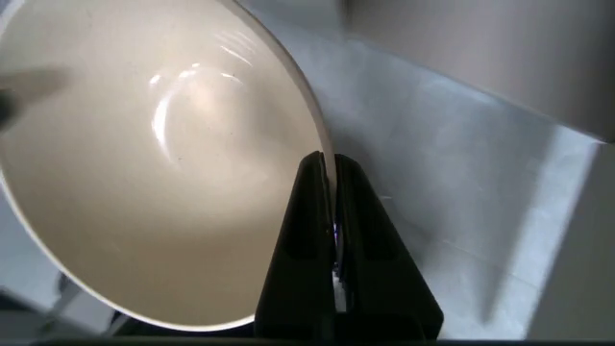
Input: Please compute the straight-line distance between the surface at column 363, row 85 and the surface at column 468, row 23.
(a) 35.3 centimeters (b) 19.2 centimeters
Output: b
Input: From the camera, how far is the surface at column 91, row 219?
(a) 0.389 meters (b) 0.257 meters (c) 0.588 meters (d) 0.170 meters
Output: d
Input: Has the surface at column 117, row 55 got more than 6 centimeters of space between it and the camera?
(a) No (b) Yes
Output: b
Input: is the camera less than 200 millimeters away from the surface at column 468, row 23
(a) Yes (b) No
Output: b
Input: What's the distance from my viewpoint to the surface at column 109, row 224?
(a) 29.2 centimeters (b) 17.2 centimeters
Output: b
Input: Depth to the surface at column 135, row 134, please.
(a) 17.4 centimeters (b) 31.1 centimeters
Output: a
